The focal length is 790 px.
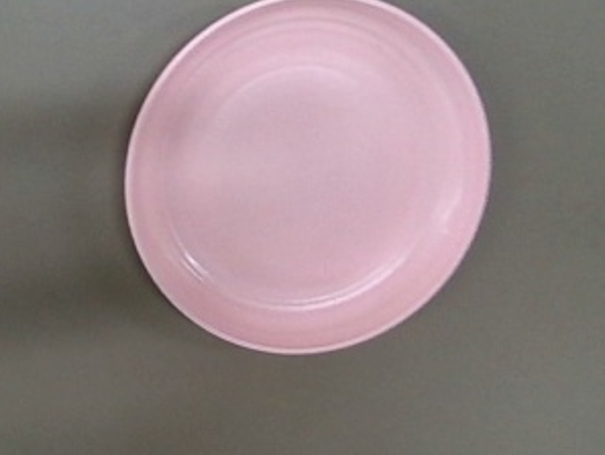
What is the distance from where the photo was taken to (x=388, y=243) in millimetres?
465

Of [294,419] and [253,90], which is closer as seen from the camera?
[253,90]

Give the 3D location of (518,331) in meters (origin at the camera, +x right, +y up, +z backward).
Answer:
(0.130, -0.063, -0.513)

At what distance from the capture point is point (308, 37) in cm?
41.1

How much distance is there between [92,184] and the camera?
0.415 m

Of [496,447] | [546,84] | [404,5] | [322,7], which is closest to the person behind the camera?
[322,7]

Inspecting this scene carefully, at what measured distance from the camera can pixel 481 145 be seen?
17.47 inches

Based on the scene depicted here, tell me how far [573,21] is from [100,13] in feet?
0.856

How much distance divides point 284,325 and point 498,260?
0.137m

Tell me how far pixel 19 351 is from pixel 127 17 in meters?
0.196

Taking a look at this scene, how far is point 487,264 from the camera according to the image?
494 mm

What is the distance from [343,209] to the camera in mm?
452

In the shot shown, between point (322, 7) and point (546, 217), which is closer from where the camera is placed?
point (322, 7)

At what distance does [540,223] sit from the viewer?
1.623 feet

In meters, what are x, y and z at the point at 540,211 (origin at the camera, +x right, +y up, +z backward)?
(0.138, 0.010, -0.492)

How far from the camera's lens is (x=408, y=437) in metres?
0.516

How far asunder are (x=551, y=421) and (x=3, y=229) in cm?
36.5

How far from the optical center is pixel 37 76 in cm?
39.0

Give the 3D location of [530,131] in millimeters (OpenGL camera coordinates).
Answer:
(128, 55, -476)

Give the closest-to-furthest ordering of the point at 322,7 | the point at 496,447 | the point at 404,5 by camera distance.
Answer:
1. the point at 322,7
2. the point at 404,5
3. the point at 496,447

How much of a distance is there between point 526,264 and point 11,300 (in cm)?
30.4

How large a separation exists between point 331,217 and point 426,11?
0.403ft

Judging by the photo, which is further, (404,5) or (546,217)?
(546,217)
